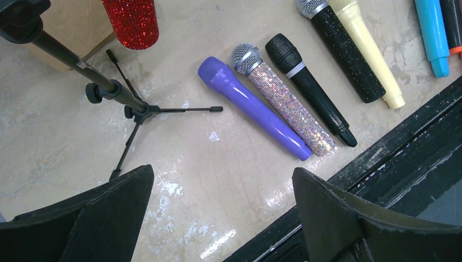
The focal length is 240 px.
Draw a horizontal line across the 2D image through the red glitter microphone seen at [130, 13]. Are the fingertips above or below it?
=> Below
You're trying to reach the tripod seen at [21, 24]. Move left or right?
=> Left
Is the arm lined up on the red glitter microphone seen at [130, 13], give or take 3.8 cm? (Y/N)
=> N
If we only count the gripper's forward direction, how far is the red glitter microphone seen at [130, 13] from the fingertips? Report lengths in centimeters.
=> 11.1 cm
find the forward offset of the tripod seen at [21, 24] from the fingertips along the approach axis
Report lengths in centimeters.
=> 3.7 cm
